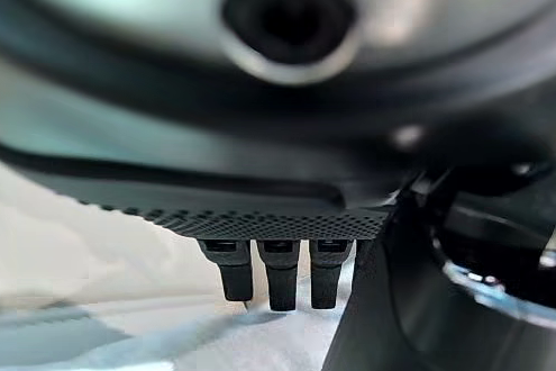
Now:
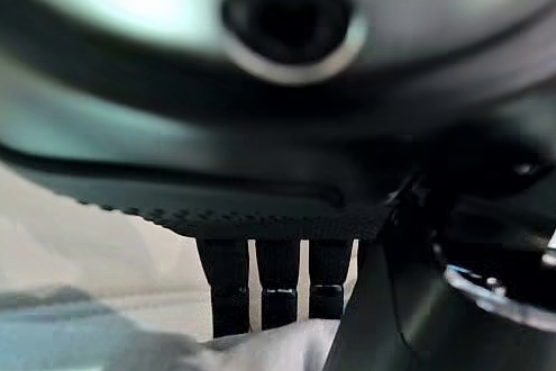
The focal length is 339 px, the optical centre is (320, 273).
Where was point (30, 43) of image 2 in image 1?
on the gripper
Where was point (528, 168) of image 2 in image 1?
on the gripper
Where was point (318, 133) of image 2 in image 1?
on the gripper
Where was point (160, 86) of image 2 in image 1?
on the gripper
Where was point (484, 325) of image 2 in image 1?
on the gripper
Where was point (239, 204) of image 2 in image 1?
on the gripper
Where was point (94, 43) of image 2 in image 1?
on the gripper
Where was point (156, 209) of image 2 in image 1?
on the gripper
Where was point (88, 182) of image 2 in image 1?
on the gripper
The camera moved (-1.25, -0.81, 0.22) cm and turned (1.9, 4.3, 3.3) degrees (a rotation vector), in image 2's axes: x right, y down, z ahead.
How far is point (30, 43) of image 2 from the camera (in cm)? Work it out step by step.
Match in image 1: it moves with the camera, so can't triangulate
Depth by eye ≈ 4.1 cm
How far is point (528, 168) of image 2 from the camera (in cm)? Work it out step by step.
Match in image 1: it moves with the camera, so can't triangulate
Depth by eye ≈ 5.9 cm
